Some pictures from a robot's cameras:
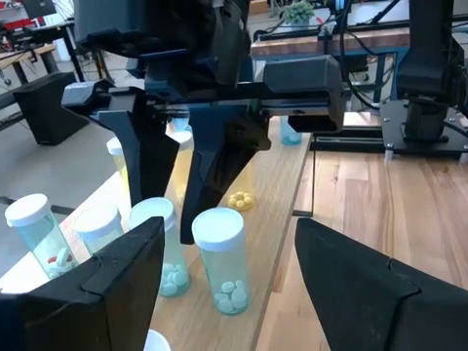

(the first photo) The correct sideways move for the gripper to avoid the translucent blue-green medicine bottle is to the right.
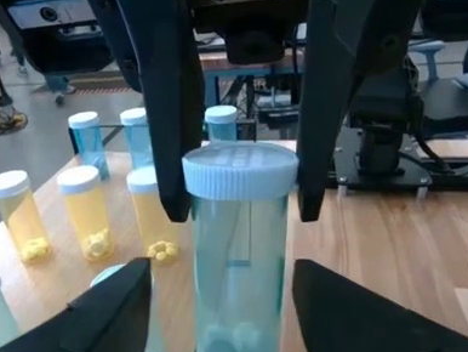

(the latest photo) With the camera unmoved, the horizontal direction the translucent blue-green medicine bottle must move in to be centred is right.
